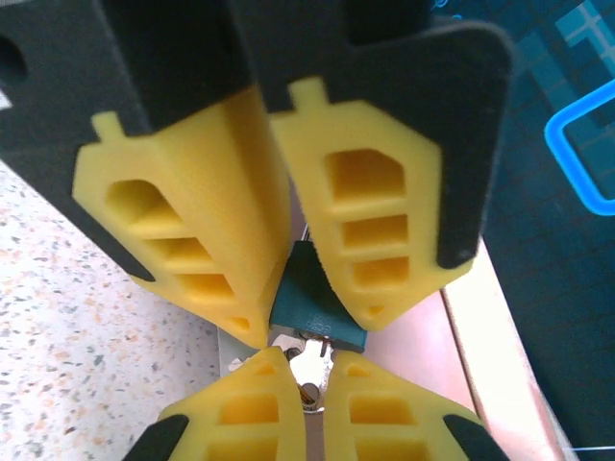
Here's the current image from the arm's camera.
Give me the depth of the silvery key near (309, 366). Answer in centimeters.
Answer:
It's about 8.4 cm away.
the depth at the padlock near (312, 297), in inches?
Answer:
About 3.5 in from the camera.
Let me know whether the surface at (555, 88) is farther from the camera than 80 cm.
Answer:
No.
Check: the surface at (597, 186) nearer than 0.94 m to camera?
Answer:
Yes.
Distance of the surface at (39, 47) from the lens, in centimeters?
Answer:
Estimated at 4.2 cm.
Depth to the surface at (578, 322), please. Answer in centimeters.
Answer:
The camera is 45.9 cm from the surface at (578, 322).
